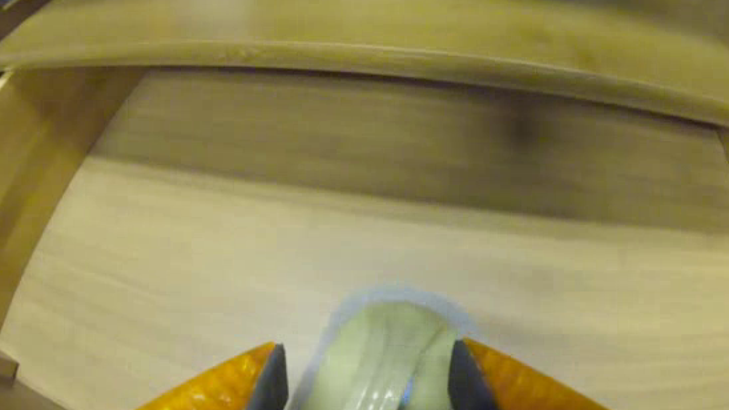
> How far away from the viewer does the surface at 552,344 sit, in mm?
Somewhere near 189 millimeters.
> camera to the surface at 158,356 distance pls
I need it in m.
About 0.196 meters.
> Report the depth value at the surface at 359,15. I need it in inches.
Its depth is about 6.2 inches.
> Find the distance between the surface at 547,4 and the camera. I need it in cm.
I'd estimate 16.1 centimeters.
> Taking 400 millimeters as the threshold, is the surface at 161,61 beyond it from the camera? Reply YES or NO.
NO.
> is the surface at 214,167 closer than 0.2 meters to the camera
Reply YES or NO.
NO.
